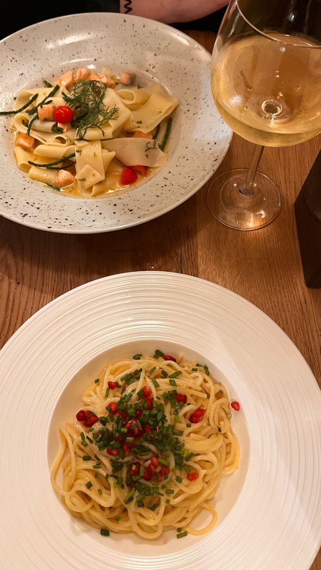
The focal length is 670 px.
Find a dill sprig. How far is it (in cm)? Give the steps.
Position in the image: (90, 106)
Endpoints: (84, 80), (102, 134)
Span in pixels = √((102 - 84)² + (134 - 80)²) = 57 px
Real span ≈ 6.4 cm
Depth = focal length · real span / span in pixels = 670 · 6.4 / 57 = 75.2 cm
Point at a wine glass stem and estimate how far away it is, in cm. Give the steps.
Position in the image: (252, 171)
Endpoints: (244, 195), (260, 145)
Span in pixels = √((260 - 244)² + (195 - 145)²) = 52 px
Real span ≈ 5.4 cm
Depth = focal length · real span / span in pixels = 670 · 5.4 / 52 = 69.6 cm
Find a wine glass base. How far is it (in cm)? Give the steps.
Position in the image: (242, 203)
Endpoints: (207, 193), (280, 208)
Span in pixels = √((280 - 207)² + (208 - 193)²) = 75 px
Real span ≈ 7.9 cm
Depth = focal length · real span / span in pixels = 670 · 7.9 / 75 = 70.6 cm
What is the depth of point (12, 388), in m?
0.585
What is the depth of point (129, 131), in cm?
77.7
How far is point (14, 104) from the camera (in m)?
0.778
